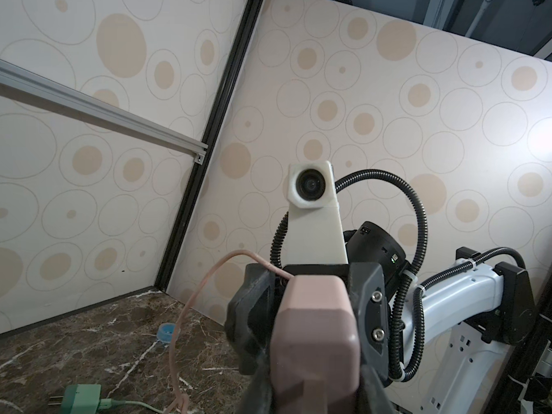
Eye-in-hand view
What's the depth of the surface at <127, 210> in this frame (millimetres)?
755 mm
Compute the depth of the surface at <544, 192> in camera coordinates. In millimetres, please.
613 mm
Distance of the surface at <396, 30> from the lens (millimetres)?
750 mm
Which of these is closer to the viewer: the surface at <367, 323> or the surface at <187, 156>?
the surface at <367, 323>
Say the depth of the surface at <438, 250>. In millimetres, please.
692 mm
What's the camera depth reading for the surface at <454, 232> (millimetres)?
680 mm
